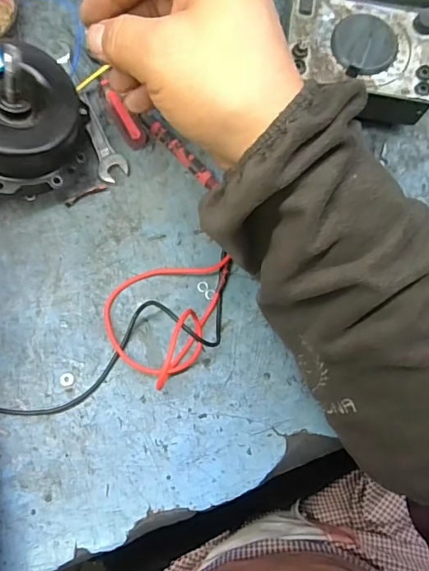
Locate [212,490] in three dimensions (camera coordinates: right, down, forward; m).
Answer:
(-0.002, 0.138, 0.298)

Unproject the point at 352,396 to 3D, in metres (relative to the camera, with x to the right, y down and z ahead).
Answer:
(0.081, 0.067, 0.273)

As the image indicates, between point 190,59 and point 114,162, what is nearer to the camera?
point 190,59

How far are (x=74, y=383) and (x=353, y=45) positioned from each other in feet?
0.988

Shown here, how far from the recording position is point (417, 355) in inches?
9.65

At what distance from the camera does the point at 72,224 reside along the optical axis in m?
0.342

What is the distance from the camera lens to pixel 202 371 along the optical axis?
0.322m

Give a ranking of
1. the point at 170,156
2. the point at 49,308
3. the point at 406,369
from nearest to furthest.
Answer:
the point at 406,369 → the point at 49,308 → the point at 170,156

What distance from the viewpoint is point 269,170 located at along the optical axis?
215 millimetres

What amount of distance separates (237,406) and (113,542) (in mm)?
122

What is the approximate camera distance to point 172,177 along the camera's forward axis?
35.5cm

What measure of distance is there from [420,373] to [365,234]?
8.0 centimetres

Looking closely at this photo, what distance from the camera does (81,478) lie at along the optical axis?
0.974 feet

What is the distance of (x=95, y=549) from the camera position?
28.5cm

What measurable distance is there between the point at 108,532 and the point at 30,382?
0.113 meters

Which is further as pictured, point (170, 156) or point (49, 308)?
point (170, 156)

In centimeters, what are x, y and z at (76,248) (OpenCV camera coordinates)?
(-10.1, -2.5, 33.7)

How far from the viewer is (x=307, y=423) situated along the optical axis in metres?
0.320

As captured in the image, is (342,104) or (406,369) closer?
(342,104)

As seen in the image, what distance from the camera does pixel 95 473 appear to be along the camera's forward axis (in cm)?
29.8

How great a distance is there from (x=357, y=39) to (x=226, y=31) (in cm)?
16.0

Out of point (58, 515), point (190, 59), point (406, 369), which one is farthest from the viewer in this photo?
point (58, 515)

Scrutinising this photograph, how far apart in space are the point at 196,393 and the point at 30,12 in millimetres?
324
